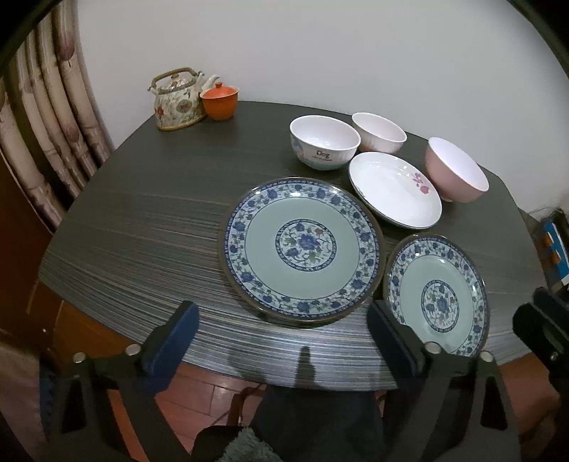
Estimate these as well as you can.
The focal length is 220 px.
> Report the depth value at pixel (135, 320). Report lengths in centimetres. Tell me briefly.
From the viewpoint of this photo, pixel (135, 320) is 19.4 centimetres away.
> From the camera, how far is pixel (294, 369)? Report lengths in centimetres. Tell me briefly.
The distance from the camera to pixel (294, 369) is 18.5 centimetres.
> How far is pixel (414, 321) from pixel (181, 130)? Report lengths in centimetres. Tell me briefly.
The actual distance between pixel (414, 321) and pixel (181, 130) is close to 54.6 centimetres.
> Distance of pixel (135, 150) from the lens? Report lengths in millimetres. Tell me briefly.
From the viewpoint of this photo, pixel (135, 150) is 368 millimetres away.
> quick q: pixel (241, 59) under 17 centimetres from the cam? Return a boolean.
false
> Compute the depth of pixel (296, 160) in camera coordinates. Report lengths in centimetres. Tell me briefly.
The distance from the camera to pixel (296, 160) is 35.4 centimetres.
